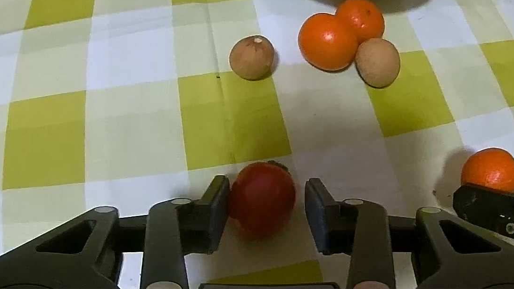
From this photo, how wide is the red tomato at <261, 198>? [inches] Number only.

1.1

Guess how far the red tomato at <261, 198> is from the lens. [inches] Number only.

5.4

